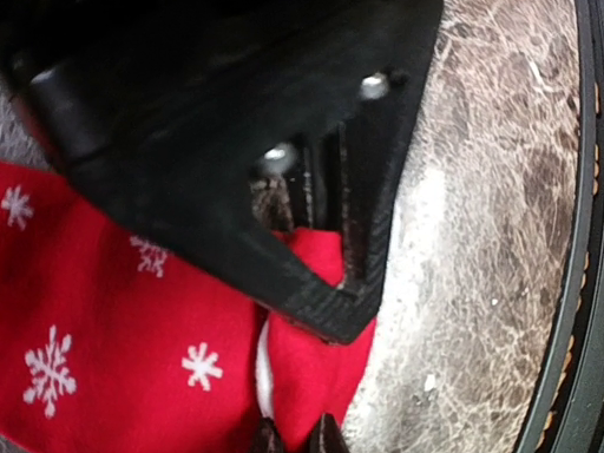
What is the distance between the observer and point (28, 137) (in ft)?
0.369

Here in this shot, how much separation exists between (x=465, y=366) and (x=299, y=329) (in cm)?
6.3

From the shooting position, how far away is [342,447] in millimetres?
72

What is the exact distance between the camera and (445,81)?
137 mm

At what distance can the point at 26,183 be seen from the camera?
4.08 inches

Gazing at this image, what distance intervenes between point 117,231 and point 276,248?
2.66 inches

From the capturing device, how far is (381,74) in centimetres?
5.9

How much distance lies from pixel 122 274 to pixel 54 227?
0.083ft

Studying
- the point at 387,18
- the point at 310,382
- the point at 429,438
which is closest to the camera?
the point at 387,18

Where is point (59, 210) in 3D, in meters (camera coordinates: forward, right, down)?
(0.102, -0.070, -0.004)

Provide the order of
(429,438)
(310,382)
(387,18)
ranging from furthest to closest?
(429,438) → (310,382) → (387,18)

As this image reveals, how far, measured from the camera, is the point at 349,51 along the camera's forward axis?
0.163ft

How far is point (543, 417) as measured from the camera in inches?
4.54

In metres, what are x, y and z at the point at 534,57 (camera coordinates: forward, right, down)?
(0.148, 0.104, -0.074)

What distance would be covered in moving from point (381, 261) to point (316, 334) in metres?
0.022

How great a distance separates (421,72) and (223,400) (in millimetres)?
88

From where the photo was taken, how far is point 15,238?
99 millimetres

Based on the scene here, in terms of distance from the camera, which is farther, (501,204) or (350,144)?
(501,204)

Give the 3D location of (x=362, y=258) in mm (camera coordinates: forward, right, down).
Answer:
(86, 13, 7)

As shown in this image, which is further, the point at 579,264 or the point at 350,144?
the point at 579,264

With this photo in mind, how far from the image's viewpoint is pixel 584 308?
127mm

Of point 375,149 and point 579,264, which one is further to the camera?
point 579,264

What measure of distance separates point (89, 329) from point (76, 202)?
0.036 metres
